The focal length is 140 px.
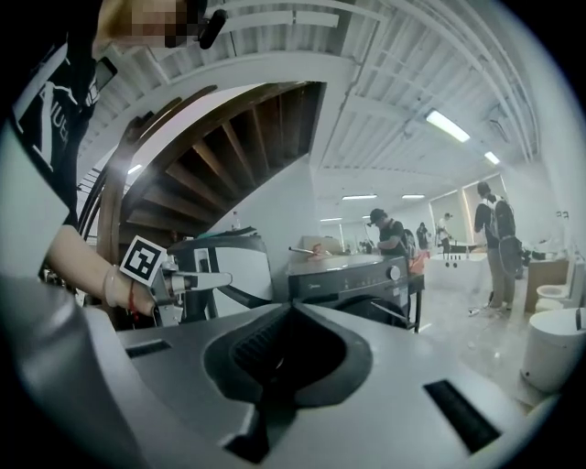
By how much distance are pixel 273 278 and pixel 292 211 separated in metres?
1.040

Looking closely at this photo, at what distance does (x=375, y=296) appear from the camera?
1.771 ft

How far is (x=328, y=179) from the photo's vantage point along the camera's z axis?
10.954 feet

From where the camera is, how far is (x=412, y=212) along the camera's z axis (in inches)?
184.55

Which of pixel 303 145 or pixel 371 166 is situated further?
pixel 371 166

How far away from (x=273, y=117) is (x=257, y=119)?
18.7cm

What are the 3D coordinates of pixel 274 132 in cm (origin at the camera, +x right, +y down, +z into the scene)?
(-23.6, -116.1, 132.0)

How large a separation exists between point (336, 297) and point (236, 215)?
92.8 centimetres

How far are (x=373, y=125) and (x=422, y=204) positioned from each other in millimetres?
5149

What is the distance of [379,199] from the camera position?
4344 millimetres

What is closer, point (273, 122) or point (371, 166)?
point (273, 122)

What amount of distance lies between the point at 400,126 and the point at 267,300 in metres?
2.955

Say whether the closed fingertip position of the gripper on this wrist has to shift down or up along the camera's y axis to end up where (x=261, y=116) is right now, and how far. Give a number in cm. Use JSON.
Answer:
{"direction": "up", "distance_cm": 121.8}

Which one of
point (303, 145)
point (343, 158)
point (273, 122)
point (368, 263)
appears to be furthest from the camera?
point (343, 158)

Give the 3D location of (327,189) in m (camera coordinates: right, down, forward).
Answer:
(0.956, -1.397, 3.931)

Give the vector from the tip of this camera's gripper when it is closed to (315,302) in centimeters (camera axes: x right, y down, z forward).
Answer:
(8.9, 22.1, 42.2)

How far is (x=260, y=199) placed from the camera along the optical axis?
201.5cm

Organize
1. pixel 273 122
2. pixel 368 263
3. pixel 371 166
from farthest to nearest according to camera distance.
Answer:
pixel 371 166, pixel 273 122, pixel 368 263

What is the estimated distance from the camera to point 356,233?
5.057 m

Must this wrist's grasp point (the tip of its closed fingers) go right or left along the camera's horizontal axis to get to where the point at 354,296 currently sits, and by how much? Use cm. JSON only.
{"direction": "right", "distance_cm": 26.3}

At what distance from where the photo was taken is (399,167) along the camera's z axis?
279.0 cm

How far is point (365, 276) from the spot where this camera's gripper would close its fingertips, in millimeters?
559

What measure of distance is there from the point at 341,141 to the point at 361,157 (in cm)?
75.0

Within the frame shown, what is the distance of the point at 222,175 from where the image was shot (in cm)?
131.9

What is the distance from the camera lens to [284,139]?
1.624 m

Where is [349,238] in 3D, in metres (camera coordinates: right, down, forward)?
(2.078, 0.104, 5.088)

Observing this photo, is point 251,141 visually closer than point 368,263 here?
No
